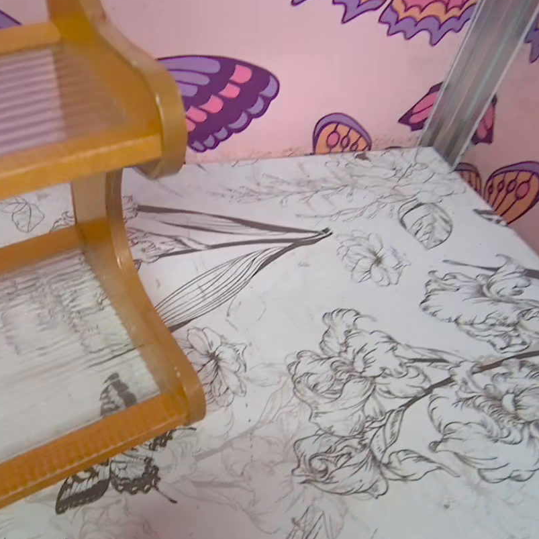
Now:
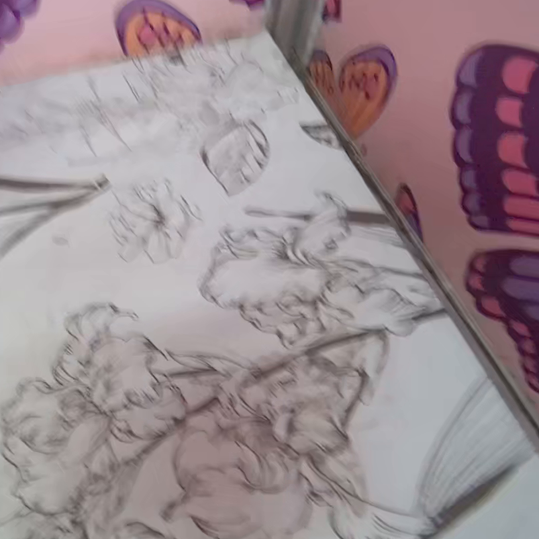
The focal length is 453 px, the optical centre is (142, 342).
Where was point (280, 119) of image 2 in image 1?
[456, 203]
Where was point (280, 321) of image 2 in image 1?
[489, 334]
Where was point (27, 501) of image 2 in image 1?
[321, 426]
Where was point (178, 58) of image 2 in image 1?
[364, 156]
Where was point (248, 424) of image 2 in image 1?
[481, 398]
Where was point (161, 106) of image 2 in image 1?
[358, 186]
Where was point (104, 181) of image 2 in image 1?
[327, 230]
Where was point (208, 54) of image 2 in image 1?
[386, 156]
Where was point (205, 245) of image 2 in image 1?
[416, 279]
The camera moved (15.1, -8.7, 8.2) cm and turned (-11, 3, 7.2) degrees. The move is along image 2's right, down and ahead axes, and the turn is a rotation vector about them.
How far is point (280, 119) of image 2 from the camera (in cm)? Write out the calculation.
Match in image 1: (456, 203)
Lens distortion: small, but non-square pixels can throw off triangulation
Depth by eye ~ 32.1 cm
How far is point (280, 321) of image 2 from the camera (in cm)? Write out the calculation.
Match in image 1: (489, 334)
Lens distortion: small
With the camera's turn undone = (489, 334) rotated by (11, -3, -7.2) degrees = (454, 206)
Parallax in x = 454 - 280 = 174 px
Pixels from centre = 454 - 142 = 312 px
Depth = (focal length * move right - pixels from centre * move ahead) / parallax = (453 * 15.1 - 312 * 8.2) / 174 = (6840.3 - 2558.4) / 174 = 4281.9 / 174 = 24.6 cm
